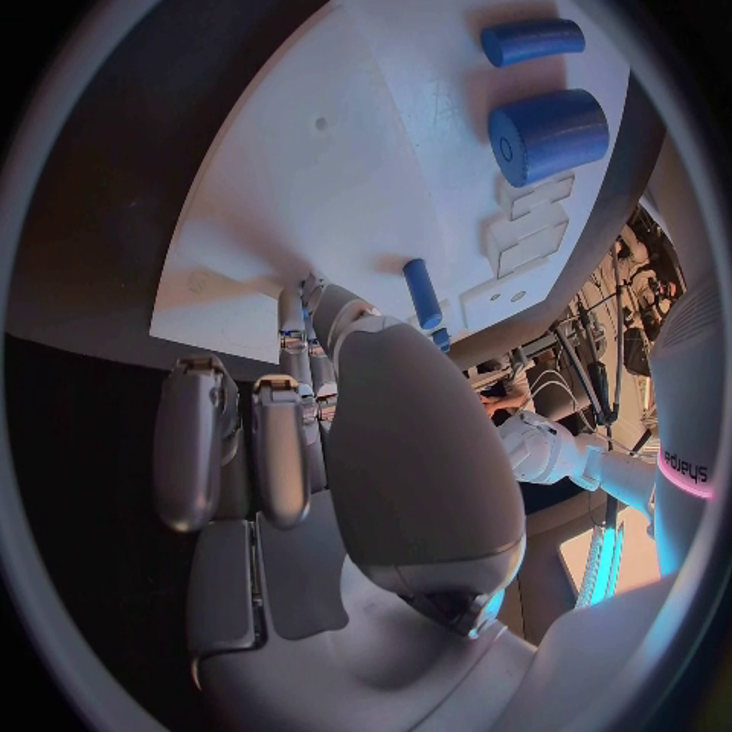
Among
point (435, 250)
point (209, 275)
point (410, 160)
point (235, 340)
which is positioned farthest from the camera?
point (235, 340)

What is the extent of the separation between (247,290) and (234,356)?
0.112 m

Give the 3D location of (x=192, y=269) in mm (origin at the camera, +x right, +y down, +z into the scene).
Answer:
(-110, -51, 104)

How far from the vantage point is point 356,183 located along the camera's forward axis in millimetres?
85

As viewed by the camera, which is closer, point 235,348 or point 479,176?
point 479,176

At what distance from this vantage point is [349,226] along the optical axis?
10.7 centimetres

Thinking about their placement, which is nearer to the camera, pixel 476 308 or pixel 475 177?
pixel 475 177

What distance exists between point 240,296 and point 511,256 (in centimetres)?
21.5

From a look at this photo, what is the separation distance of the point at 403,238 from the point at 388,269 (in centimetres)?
2.5

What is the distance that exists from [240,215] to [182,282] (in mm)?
74

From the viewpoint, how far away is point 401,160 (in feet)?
0.258

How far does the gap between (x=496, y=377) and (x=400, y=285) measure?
5.505ft

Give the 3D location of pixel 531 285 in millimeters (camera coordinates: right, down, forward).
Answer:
(225, -83, 207)

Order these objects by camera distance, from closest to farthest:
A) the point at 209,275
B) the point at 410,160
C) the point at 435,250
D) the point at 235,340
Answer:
1. the point at 410,160
2. the point at 209,275
3. the point at 435,250
4. the point at 235,340

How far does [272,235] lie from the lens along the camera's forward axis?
0.316 ft

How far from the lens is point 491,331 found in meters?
0.366

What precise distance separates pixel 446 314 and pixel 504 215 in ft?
0.405

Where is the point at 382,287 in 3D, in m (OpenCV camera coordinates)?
(0.018, -0.051, 0.162)

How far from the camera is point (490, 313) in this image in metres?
0.256

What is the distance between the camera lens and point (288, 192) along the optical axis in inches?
3.13

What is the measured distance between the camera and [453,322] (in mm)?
256

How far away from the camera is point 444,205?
4.16 inches
